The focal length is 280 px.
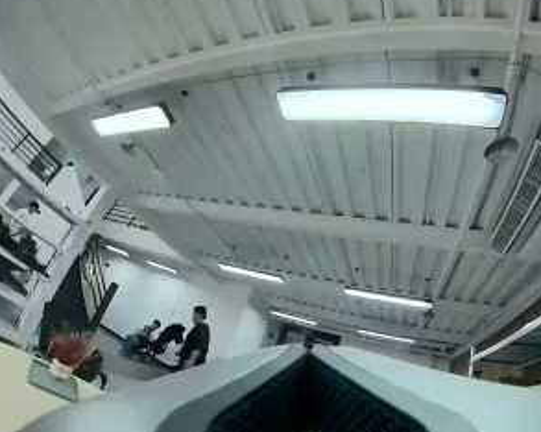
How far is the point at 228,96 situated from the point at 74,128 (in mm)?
2877

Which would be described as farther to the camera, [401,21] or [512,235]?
[512,235]

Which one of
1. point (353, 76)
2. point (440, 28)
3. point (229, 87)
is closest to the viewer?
point (440, 28)

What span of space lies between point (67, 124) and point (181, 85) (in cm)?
247.6

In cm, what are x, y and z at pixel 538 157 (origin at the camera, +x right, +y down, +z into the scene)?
(159.3, -34.2, 121.0)

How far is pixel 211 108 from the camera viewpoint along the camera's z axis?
2.323 m

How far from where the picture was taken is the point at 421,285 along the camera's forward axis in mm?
3665

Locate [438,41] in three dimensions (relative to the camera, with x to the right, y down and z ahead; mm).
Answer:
(784, -837, 1043)

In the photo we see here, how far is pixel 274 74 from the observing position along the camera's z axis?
1808 millimetres

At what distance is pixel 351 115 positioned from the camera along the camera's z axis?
1.416 meters

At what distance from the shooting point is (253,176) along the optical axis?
297.7cm

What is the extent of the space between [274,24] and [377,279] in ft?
12.225

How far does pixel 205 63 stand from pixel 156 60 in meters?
0.676

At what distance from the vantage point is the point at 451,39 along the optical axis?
3.314 feet

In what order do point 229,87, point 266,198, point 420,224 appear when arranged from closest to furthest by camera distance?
point 229,87
point 420,224
point 266,198

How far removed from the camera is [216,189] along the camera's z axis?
351.3cm

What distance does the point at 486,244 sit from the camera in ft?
7.173

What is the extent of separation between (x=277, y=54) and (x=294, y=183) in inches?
58.31

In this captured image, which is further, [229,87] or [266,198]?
[266,198]

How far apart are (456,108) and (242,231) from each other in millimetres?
3550

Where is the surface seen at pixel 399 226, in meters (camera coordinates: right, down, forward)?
(1.301, 0.110, 2.626)

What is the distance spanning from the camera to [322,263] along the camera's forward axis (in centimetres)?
423.8

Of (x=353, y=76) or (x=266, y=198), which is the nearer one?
(x=353, y=76)
